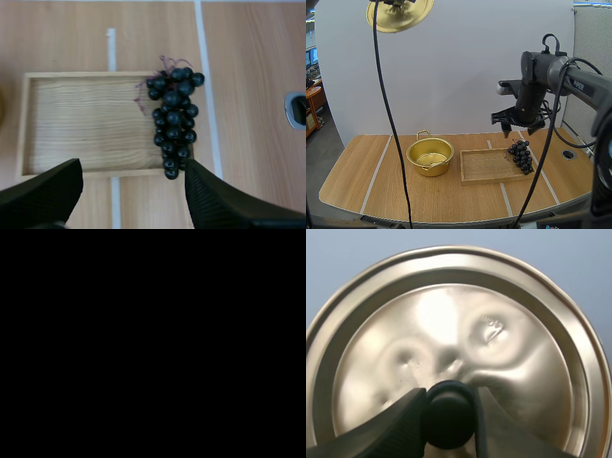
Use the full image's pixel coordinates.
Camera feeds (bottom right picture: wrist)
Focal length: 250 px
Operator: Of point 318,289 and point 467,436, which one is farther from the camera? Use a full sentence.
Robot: Of point 467,436 and point 318,289, the one farther from the camera is point 318,289.
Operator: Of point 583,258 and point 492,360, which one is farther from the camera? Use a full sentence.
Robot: Of point 492,360 and point 583,258, the one farther from the camera is point 583,258.
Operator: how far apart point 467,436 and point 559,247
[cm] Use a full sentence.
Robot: Between point 467,436 and point 559,247, the distance is 34.2 cm.
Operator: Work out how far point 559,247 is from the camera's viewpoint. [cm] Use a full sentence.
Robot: The photo places point 559,247 at a depth of 36.1 cm.
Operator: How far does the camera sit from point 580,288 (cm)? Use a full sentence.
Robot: By my estimate, point 580,288 is 39.1 cm from the camera.
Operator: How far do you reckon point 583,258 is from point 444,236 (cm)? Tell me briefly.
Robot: Straight-line distance, point 583,258 to point 444,236: 21.6 cm.
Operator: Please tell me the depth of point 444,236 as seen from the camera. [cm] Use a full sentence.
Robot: Measured from the camera, point 444,236 is 34.1 cm away.
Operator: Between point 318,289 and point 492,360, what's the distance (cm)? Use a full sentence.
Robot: From point 318,289 to point 492,360 it is 32.1 cm.
